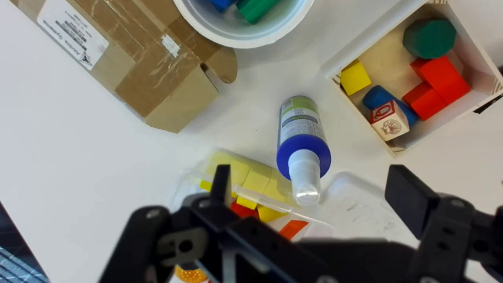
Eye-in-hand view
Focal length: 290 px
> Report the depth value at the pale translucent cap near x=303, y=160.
Roughly 24.8 cm
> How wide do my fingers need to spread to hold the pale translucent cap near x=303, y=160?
Roughly 2.4 cm
